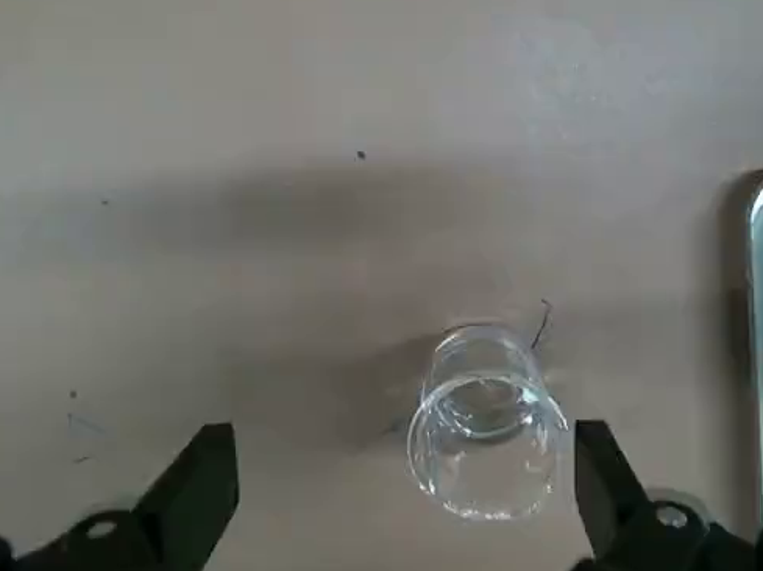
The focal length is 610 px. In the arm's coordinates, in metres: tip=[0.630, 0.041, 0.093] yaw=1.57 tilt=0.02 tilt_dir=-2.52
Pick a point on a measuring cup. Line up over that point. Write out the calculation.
Measuring cup: at (486, 443)
Where the gripper would land: (426, 332)
Error right in the image: about 0.024 m
Error up in the image: about -0.047 m
Image right, in the arm's axes = (cos(yaw), sin(yaw)) = (cos(1.57), sin(1.57)) = (0.001, 1.000)
Image up, in the arm's axes = (-sin(yaw), cos(yaw)) = (-1.000, 0.001)
Move = error right * image right + error up * image up = 0.024 * (0.001, 1.000) + (-0.047) * (-1.000, 0.001) = (0.047, 0.024) m
Target = tip + move = (0.630, 0.041) + (0.047, 0.024) = (0.677, 0.065) m
Length of the move = sqrt(0.047^2 + 0.024^2) = 0.053 m
Lined up before moving (within 0.02 m)? 0.053 >= 0.02, so no
